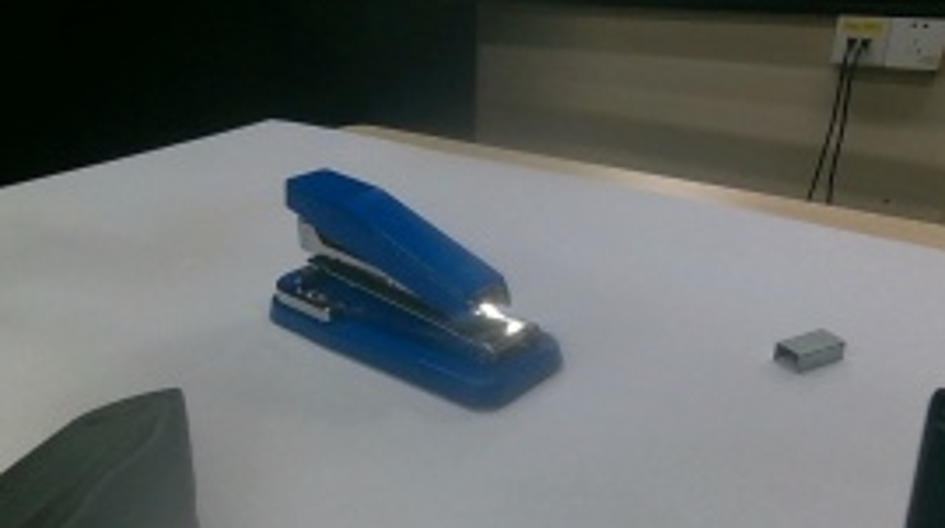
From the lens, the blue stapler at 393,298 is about 30 cm away.
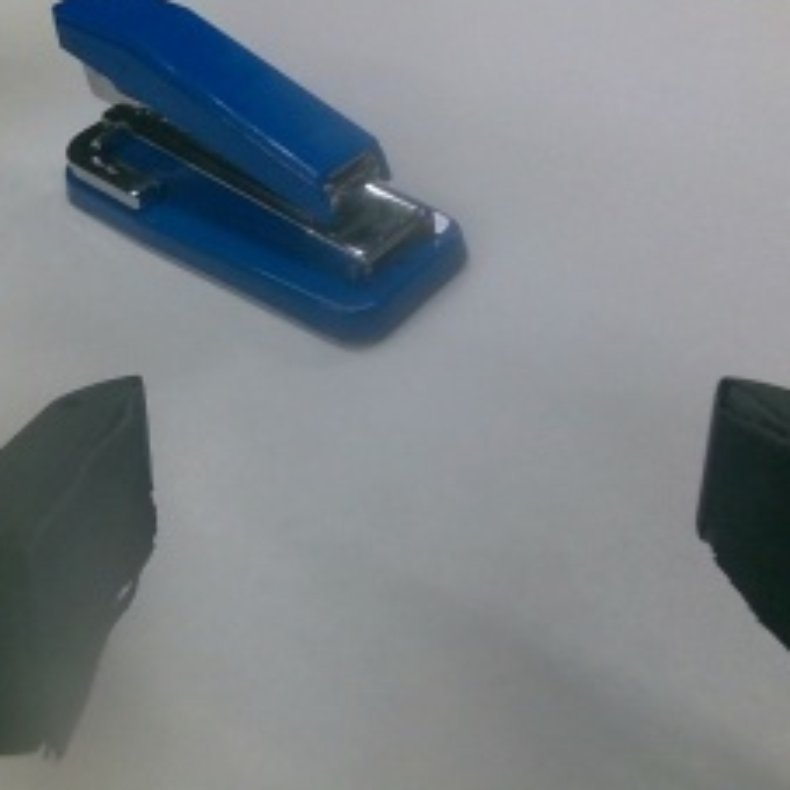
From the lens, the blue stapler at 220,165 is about 21 cm away.
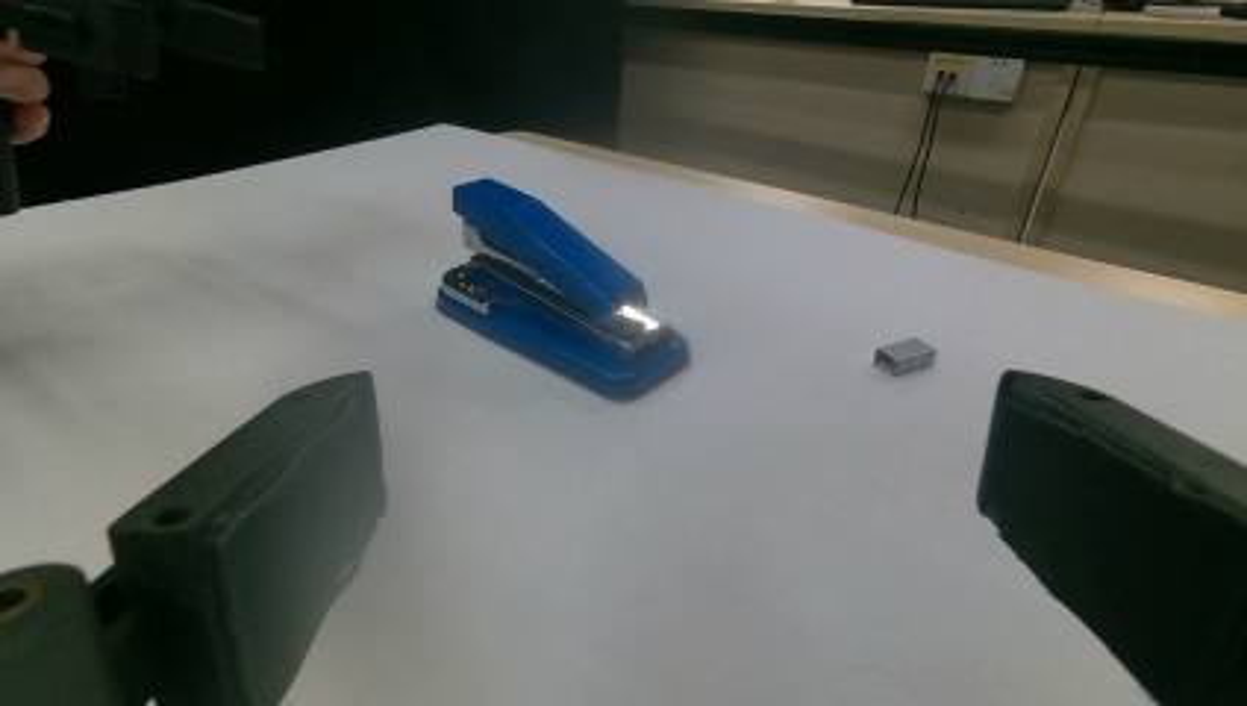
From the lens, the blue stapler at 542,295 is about 29 cm away.
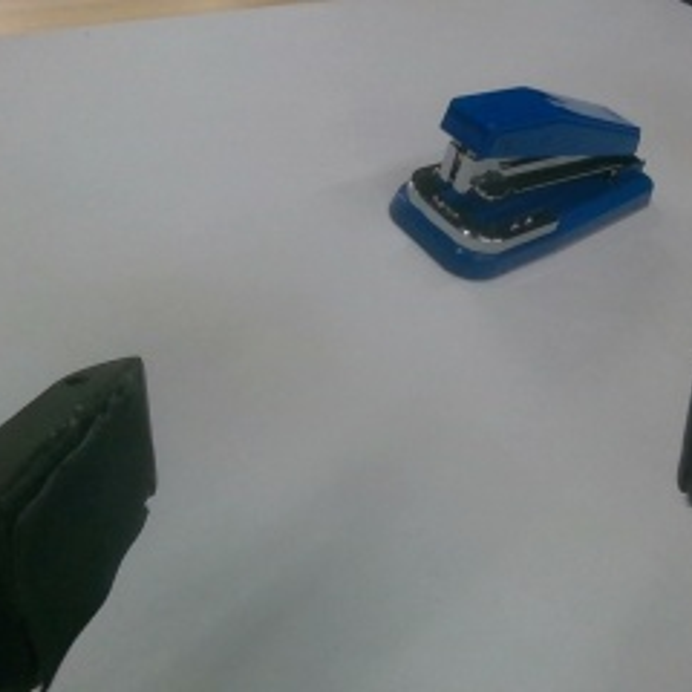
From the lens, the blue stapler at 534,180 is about 25 cm away.
